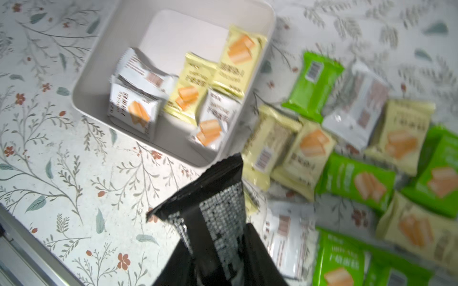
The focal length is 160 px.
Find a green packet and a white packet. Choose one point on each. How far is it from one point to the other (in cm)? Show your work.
Green packet: pixel (322, 69), depth: about 20.0 cm
White packet: pixel (352, 121), depth: about 18.4 cm
Gap across the image: about 6.7 cm
Depth gap = 20.0 - 18.4 = 1.6 cm
Total distance = sqrt(gap across the image^2 + depth gap^2) = sqrt(6.7^2 + 1.6^2) = 6.9 cm
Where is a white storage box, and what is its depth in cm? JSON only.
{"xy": [169, 28], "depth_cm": 24.7}
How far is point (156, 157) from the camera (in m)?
0.221
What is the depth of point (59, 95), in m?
0.248
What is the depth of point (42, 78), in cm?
25.6
